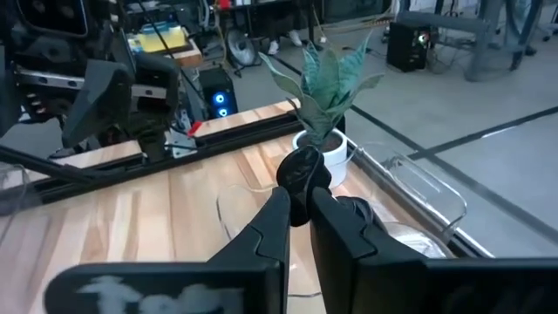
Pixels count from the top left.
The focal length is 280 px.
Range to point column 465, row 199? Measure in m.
1.56
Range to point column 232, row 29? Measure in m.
3.96
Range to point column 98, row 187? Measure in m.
0.58
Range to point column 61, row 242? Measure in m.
0.46
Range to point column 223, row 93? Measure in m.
2.18
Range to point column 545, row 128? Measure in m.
2.03
